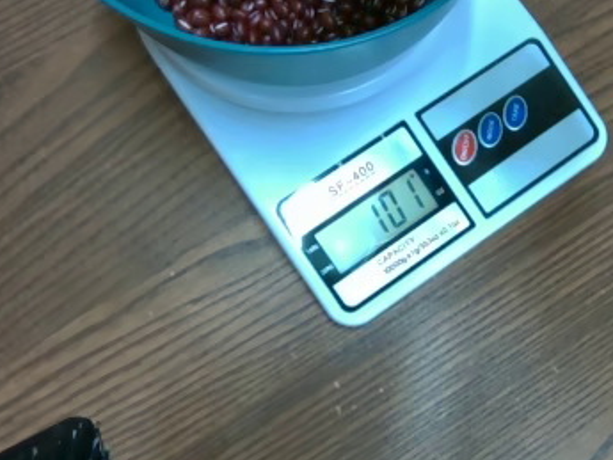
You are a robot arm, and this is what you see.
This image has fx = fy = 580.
width of the display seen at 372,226 less than 3.3 centimetres? yes
Tell me the move, in the camera's own directions (left/right, up/down, forward/back), that brings the scale seen at 391,160 to where the display seen at 372,226 is. (Unit: centimetres) A rough figure will do. Positive means right and down and forward. (-1, +3, +0)
